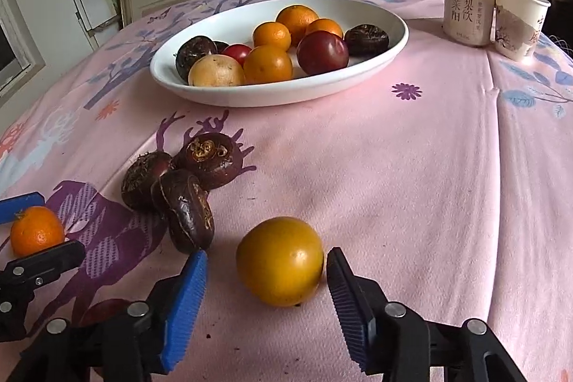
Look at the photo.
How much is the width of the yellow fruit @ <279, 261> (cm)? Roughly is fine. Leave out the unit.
3
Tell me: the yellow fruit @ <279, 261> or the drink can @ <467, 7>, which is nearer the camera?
yellow fruit
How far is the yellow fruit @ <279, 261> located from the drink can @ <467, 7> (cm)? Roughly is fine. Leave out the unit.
33
